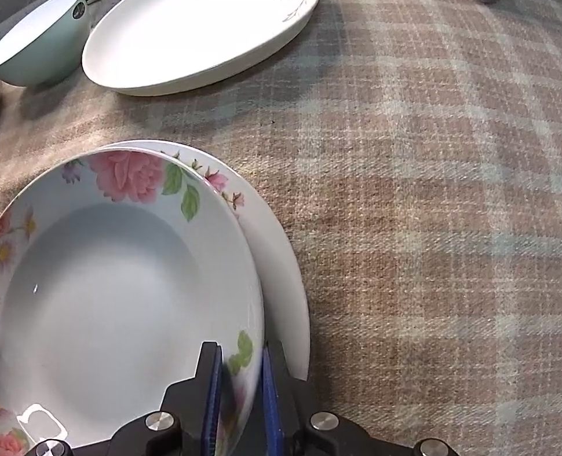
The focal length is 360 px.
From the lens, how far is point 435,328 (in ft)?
0.463

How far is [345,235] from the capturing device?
165mm

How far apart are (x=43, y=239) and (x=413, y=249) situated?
19.2cm

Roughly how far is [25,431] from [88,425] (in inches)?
1.59

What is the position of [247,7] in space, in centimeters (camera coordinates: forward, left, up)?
(24.5, 2.1, 17.6)

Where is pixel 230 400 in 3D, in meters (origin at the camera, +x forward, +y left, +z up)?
(0.110, 0.016, -0.058)

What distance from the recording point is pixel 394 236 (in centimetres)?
16.0

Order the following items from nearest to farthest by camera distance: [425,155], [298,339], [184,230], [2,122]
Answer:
[298,339], [184,230], [425,155], [2,122]

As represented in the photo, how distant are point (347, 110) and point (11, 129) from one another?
0.955 ft

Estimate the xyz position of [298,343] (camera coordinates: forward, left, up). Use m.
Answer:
(0.121, -0.007, -0.040)

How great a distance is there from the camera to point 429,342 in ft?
0.457

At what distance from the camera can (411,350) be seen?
13.9 centimetres

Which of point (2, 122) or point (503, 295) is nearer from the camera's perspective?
point (503, 295)

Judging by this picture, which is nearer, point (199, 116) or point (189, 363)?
point (189, 363)

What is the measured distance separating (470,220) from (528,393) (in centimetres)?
8.7

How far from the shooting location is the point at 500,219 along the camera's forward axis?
0.506 ft

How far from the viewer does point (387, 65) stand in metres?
0.199

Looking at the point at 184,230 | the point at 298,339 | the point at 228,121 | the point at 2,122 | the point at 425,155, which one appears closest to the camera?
the point at 298,339

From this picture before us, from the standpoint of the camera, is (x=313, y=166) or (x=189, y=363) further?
(x=313, y=166)

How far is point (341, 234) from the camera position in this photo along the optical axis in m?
0.165

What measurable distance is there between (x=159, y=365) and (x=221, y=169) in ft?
0.304

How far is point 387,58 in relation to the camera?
0.659ft

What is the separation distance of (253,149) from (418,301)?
0.112 m
